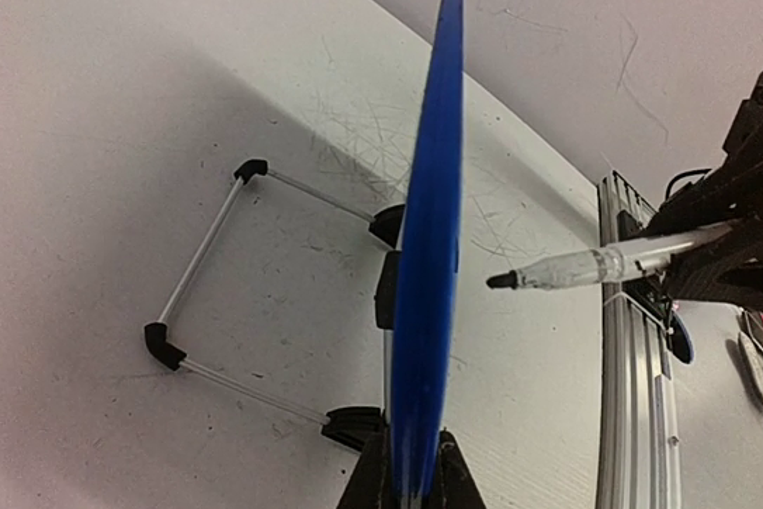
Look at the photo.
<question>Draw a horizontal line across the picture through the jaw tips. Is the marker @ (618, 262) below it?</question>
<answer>no</answer>
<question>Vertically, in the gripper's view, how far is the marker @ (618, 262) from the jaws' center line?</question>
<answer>up by 2.5 centimeters</answer>
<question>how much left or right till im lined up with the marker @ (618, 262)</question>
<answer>right by 5.1 centimeters</answer>
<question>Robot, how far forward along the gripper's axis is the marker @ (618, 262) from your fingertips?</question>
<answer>3.5 centimeters</answer>
